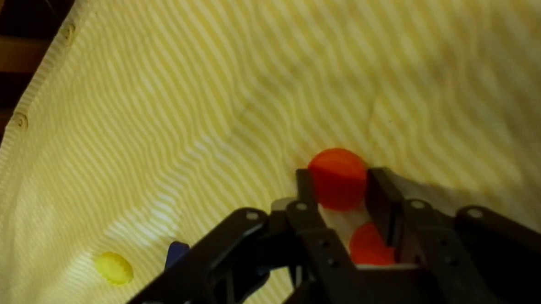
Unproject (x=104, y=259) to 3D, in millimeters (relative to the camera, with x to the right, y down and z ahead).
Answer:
(-139, 90, 287)

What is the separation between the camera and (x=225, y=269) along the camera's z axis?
9.8 centimetres

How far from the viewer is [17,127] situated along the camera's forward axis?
0.337m

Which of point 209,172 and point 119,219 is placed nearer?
point 209,172

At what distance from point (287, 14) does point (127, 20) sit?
0.126m

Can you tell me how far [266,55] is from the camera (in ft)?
0.573

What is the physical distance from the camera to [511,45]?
0.117 meters

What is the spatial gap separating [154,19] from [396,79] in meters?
0.155

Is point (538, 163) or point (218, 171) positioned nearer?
point (538, 163)

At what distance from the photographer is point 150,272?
0.271 metres

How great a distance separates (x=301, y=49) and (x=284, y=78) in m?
0.017

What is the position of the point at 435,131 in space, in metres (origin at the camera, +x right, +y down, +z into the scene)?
(0.069, -0.009, 0.140)

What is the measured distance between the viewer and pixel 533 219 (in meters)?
0.128

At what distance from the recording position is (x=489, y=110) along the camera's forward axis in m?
0.126

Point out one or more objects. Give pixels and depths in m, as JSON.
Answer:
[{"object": "orange circle", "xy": [337, 184], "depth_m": 0.160}, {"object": "yellow disc", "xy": [114, 268], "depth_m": 0.285}]

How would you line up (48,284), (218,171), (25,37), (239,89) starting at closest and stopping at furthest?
(239,89)
(218,171)
(25,37)
(48,284)

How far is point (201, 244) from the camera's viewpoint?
0.105 meters

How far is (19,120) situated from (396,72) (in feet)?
1.153
